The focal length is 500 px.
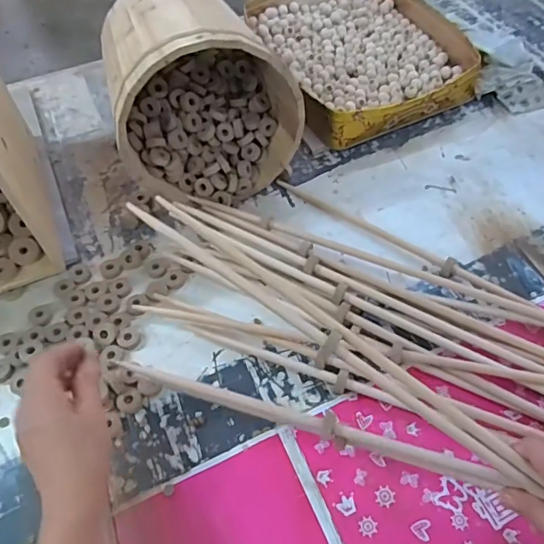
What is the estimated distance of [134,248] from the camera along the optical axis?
0.657 meters

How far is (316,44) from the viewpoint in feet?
2.743

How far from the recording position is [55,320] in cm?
60.3

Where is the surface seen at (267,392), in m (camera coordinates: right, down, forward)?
(-0.004, 0.131, 0.545)

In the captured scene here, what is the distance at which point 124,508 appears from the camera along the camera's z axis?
1.600ft

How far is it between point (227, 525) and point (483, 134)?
0.639 m

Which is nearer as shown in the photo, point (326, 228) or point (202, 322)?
point (202, 322)

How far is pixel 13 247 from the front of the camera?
24.86 inches

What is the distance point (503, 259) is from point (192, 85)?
46.1cm

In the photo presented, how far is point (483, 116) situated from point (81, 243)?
0.629 meters

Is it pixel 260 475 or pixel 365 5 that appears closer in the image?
pixel 260 475

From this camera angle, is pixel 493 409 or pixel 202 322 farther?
pixel 202 322

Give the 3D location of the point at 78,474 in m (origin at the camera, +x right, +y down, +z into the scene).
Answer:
(-0.147, 0.154, 0.392)

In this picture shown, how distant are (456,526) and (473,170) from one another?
46.9 cm

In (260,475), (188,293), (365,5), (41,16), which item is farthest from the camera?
(41,16)

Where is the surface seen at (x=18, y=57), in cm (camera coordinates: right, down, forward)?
(-92.2, -78.4, 187.9)

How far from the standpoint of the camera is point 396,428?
1.665 feet

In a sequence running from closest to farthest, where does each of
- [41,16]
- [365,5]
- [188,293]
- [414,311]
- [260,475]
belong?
1. [260,475]
2. [414,311]
3. [188,293]
4. [365,5]
5. [41,16]

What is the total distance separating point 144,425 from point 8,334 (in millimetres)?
202

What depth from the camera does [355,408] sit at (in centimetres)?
52.5

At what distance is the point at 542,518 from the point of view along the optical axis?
380mm

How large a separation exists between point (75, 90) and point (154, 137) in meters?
0.307

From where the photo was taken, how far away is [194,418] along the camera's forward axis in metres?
0.534
